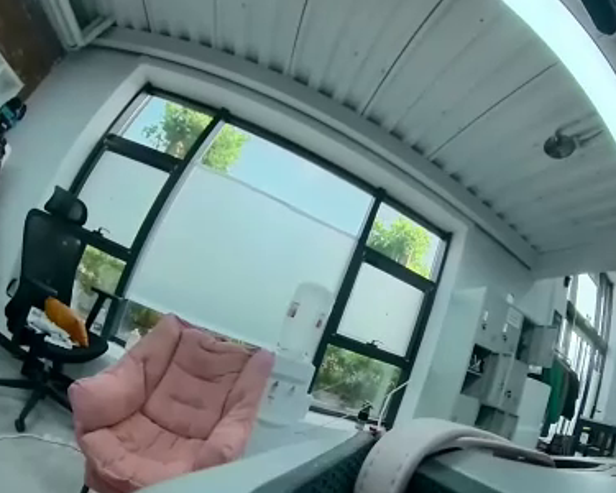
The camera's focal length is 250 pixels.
In terms of distance from the camera, by what margin does the point at (209, 322) exceed the armchair @ (171, 408)? In meters, please. Tell me briefly. 1.04 m, approximately.
The point at (429, 96) is how far from the camera? In meters, please. Answer in a sentence. I'd say 1.74 m.
Need to know if the point at (196, 363) is further from the camera than the point at (362, 168). no
How far is the point at (498, 170) from where the picture was taken? In meters, please. Tell me briefly. 1.91 m.
Please tell me the depth of the point at (437, 413) as seen from the camera. In meters, please. Answer in a sentence. The depth is 1.49 m.
what depth is the point at (281, 340) at
In meters, please. Answer in a sentence. The depth is 1.56 m.
Give me the direct distance from the point at (196, 363) to the armchair @ (171, 408). In meters, please. Tell me briefly. Roughly 0.25 m in a straight line.
